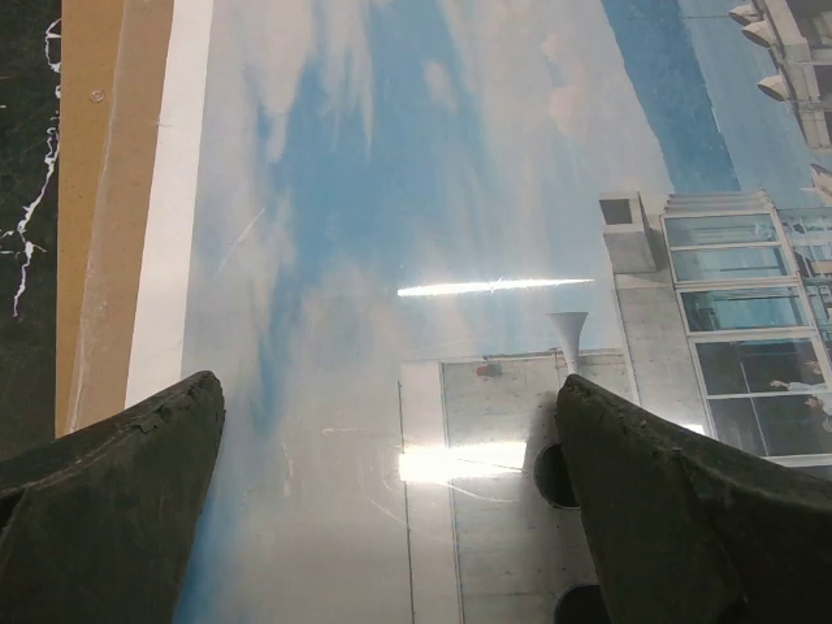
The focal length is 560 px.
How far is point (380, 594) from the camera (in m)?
0.137
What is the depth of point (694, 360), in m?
0.159
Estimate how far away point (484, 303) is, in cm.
16.6
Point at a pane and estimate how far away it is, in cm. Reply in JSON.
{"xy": [750, 308], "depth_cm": 16.5}
